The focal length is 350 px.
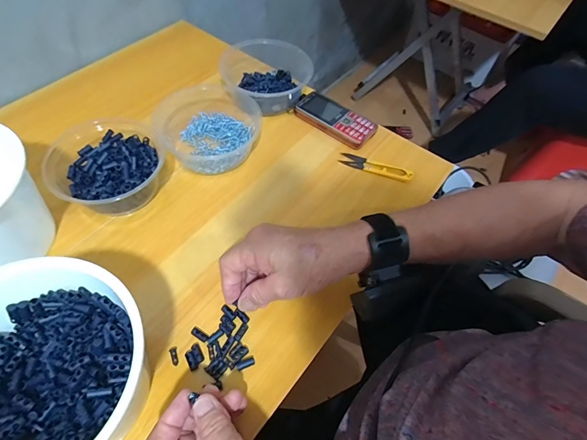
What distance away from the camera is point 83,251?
402 mm

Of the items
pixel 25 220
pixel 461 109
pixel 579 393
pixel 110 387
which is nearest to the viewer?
pixel 579 393

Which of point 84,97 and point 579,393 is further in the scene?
point 84,97

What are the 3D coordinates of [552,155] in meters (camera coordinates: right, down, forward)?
(0.737, -0.182, 1.017)

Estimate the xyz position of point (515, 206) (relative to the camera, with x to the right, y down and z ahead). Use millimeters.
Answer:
(198, -11, 317)

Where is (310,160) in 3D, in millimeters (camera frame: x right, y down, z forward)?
(24, -88, 517)

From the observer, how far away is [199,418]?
0.27 m

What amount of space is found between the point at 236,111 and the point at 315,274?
0.38 meters

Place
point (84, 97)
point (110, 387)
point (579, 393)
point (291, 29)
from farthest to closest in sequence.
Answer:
point (291, 29)
point (84, 97)
point (110, 387)
point (579, 393)

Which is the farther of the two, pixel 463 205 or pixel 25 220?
pixel 25 220

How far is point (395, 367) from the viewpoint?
16.46 inches

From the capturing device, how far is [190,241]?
42.5 centimetres

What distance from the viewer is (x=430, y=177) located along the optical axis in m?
0.51

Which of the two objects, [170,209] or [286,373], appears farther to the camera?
[170,209]

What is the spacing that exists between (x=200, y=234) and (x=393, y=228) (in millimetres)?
239

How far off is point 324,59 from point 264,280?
122.3 centimetres

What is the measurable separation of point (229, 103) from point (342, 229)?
1.174 feet

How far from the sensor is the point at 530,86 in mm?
826

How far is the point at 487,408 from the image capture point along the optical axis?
28.0 centimetres

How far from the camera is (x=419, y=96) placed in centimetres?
148.5

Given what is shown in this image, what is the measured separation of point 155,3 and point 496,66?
118.8 centimetres

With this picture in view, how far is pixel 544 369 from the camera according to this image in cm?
27.0

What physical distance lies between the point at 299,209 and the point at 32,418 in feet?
1.13
